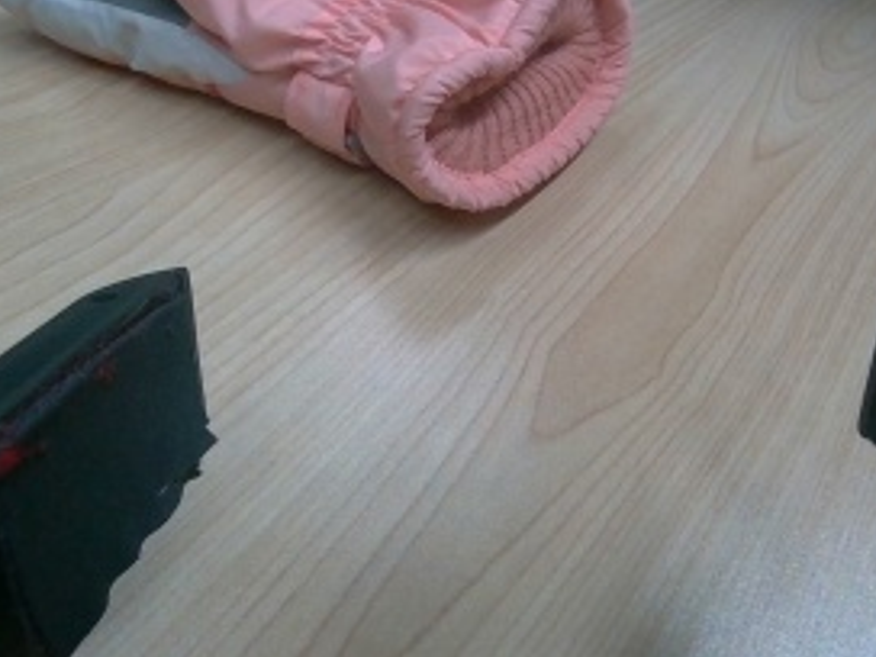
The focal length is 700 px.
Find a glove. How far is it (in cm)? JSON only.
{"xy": [439, 72], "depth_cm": 16.5}
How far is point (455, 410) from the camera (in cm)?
14.4
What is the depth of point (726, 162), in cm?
21.5
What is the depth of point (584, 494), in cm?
13.3
